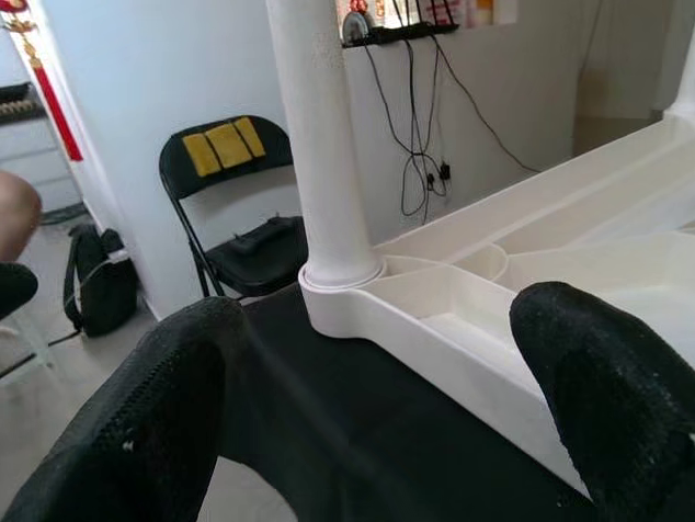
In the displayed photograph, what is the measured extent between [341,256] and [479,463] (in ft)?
0.388

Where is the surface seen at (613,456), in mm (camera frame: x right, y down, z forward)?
(41, 30, 69)

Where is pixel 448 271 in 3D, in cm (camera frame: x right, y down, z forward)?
(5.9, 0.6, 25.9)

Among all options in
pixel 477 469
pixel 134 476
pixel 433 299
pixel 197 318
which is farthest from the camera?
pixel 433 299

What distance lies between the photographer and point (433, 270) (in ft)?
0.847

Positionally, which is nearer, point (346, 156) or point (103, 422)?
point (103, 422)

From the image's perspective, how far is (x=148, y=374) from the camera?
0.222ft

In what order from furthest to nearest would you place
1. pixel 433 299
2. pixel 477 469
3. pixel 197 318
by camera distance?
pixel 433 299 → pixel 477 469 → pixel 197 318

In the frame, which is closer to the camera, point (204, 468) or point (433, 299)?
point (204, 468)

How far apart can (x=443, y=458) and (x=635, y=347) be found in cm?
14.2

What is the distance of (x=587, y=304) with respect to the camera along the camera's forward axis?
8.2 cm

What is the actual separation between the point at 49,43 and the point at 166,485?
4.417 ft

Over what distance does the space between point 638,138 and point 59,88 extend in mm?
1394

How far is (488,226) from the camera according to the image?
31.0cm

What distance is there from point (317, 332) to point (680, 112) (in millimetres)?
467

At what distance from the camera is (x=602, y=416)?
71 millimetres

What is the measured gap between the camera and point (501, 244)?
29.5cm

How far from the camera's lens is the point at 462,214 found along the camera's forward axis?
1.005 feet

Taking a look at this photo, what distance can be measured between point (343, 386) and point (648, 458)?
183mm

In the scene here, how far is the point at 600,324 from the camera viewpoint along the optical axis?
7.6 centimetres

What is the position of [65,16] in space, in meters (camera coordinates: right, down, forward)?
(-0.648, -0.560, 1.013)

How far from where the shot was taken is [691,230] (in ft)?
0.997

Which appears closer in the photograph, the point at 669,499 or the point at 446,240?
the point at 669,499
